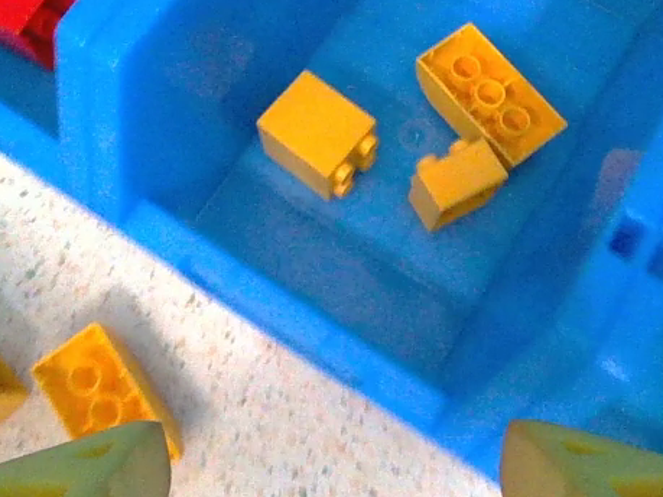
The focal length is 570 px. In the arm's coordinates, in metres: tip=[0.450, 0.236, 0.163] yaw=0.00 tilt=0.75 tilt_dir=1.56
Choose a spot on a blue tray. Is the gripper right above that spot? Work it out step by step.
Blue tray: pixel (100, 75)
Where the gripper would land: (330, 427)
Offset right in the image ≈ -0.063 m
Offset up in the image ≈ 0.095 m
Image right, in the arm's axes = (cos(yaw), sin(yaw)) = (cos(0.00), sin(0.00)) = (1.000, 0.000)
Image up, in the arm's axes = (-sin(yaw), cos(yaw)) = (0.000, 1.000)
Move = offset right × image right + offset up × image up = -0.063 × (1.000, 0.000) + 0.095 × (0.000, 1.000) = (-0.063, 0.095) m
New position = tip + move = (0.450, 0.236) + (-0.063, 0.095) = (0.387, 0.331) m
Distance to move = √((-0.063)² + 0.095²) = 0.114 m
Lined up (within 0.02 m)? 0.114 ≥ 0.02, so no
